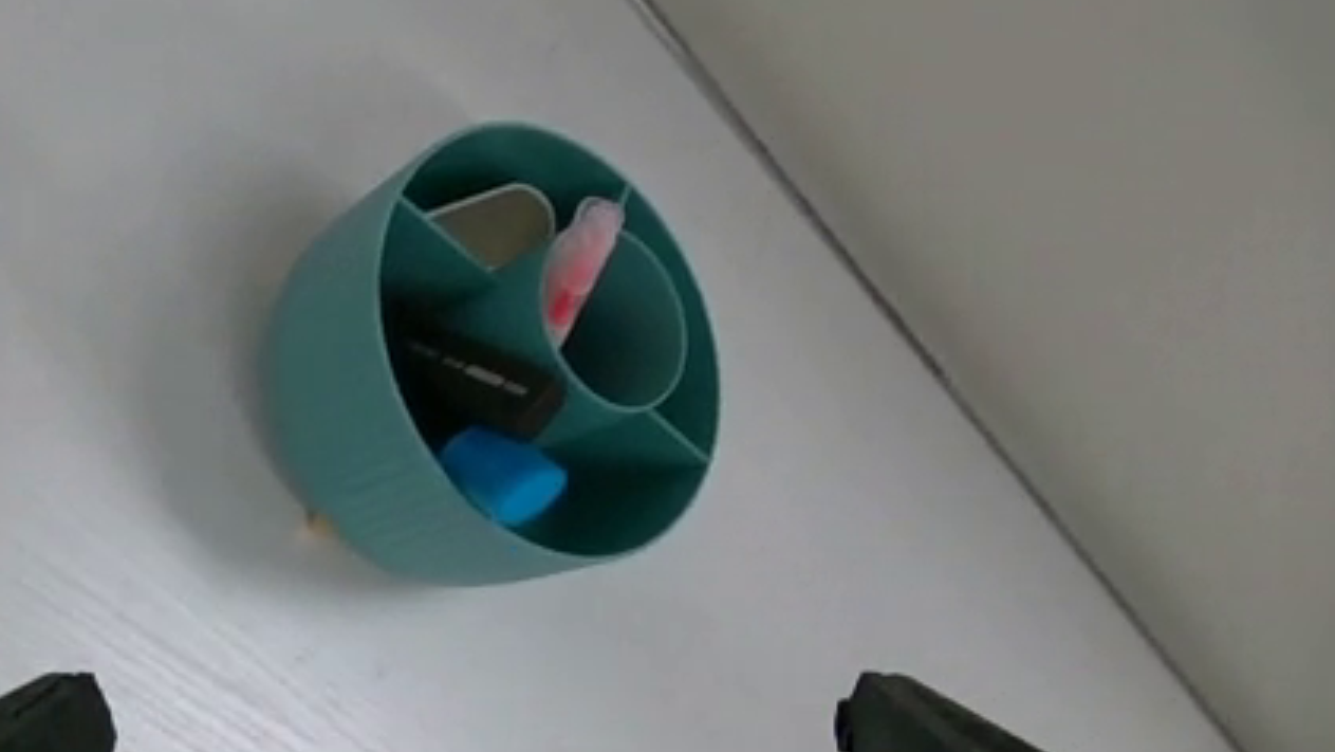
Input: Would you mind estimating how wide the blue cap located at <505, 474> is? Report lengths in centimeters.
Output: Around 2.3 cm across.
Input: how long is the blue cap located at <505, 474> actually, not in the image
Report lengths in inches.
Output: Roughly 1.4 in.
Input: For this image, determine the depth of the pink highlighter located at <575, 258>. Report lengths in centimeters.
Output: The pink highlighter located at <575, 258> sits about 36.1 cm away.
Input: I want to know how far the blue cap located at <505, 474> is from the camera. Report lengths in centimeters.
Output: It's 36.5 cm away.
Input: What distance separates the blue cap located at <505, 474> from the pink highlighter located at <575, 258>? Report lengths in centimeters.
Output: They're about 6.6 cm apart.
